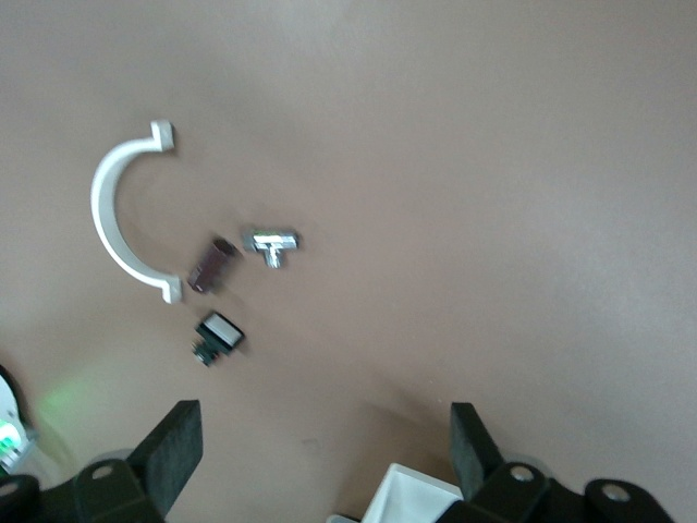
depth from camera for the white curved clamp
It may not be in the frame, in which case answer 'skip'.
47.8 cm
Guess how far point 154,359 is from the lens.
54.4 cm
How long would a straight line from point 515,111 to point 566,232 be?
12.8 cm
